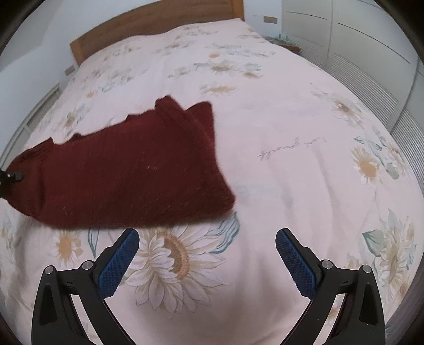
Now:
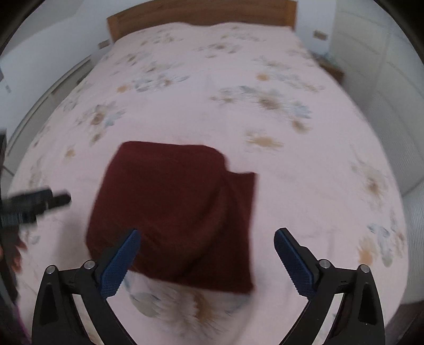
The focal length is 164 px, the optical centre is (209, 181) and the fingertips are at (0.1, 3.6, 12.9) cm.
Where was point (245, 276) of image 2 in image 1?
[221, 193]
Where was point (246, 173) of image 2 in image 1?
[199, 103]
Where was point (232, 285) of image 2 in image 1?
[208, 209]
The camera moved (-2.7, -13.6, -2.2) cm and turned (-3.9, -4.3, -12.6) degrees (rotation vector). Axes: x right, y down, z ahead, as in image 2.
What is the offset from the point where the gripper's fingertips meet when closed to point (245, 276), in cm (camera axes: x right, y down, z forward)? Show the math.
In image 1: (221, 193)
Lens distortion: too large to triangulate
Depth: about 21.3 cm
Right of the camera: about 5.4 cm
Down from the camera: about 14.2 cm
Offset = (right, down, depth) - fingertips = (5.4, 14.2, 21.3) - (0.1, 3.6, 12.9) = (5.3, 10.6, 8.4) cm
Would the fingertips close on that exact spot? no
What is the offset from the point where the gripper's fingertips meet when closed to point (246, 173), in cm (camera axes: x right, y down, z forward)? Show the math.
In image 1: (199, 103)
Lens distortion: too large to triangulate
Depth: about 27.4 cm
Right of the camera = (x - centre x) * depth / focal length = (246 - 209) * 27.4 / 164 = 6.2 cm
Down from the camera = (y - centre y) * depth / focal length = (173 - 181) * 27.4 / 164 = -1.3 cm
Offset = (right, down, depth) - fingertips = (6.2, -1.3, 27.4) - (0.1, 3.6, 12.9) = (6.1, -4.9, 14.5) cm
Would the fingertips close on that exact spot? no
